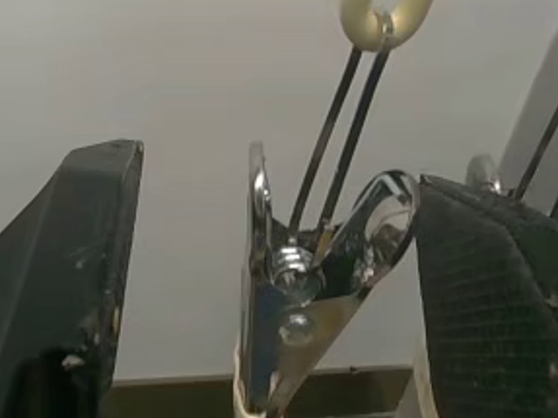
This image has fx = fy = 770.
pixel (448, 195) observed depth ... 10.0 cm
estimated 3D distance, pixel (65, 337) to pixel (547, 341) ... 4.3 cm
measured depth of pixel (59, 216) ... 7.6 cm
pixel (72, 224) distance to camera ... 7.5 cm
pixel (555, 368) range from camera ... 7.1 cm
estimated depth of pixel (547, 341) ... 7.2 cm
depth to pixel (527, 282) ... 7.7 cm
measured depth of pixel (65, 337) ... 6.4 cm
